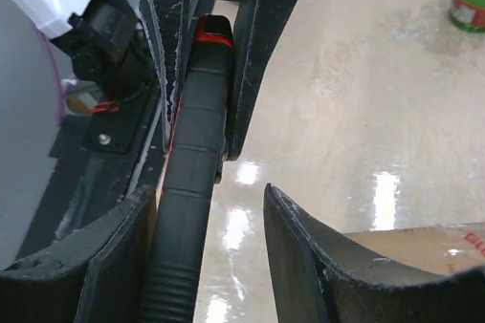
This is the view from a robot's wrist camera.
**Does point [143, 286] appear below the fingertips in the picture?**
Yes.

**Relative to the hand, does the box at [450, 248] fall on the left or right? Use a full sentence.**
Relative to the end effector, the box falls on the right.

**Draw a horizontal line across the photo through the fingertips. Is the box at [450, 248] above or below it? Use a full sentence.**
The box at [450, 248] appears below the fingertips in the photo.

